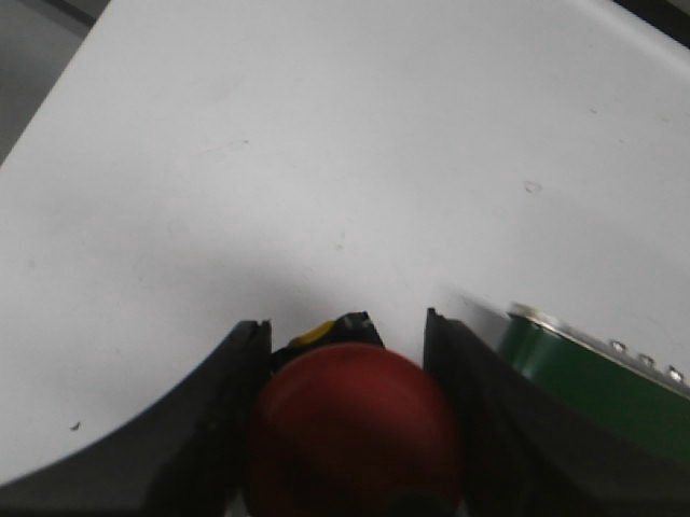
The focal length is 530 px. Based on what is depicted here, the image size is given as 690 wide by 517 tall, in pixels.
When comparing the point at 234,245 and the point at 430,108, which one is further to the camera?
the point at 430,108

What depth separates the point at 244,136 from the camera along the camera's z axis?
0.263 meters

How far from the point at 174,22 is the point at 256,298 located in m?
0.142

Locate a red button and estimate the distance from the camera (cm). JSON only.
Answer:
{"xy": [354, 432], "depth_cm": 9.1}

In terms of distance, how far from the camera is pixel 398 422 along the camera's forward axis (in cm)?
9.2

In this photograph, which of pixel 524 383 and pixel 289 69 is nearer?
pixel 524 383

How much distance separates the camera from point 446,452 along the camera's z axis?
0.093 m

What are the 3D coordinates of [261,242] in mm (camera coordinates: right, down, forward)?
(-41, 4, 260)

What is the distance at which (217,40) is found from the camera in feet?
0.869

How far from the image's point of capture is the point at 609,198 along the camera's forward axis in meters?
0.290

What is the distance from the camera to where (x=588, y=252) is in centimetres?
28.5

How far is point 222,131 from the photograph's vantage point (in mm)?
262

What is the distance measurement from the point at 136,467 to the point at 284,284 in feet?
0.636

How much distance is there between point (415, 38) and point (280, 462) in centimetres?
24.0

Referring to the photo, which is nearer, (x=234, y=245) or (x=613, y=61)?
(x=234, y=245)

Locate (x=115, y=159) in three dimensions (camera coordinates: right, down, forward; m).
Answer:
(-0.110, -0.036, 0.254)

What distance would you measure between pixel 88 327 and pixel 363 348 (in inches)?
7.47

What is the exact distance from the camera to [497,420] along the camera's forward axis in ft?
0.274
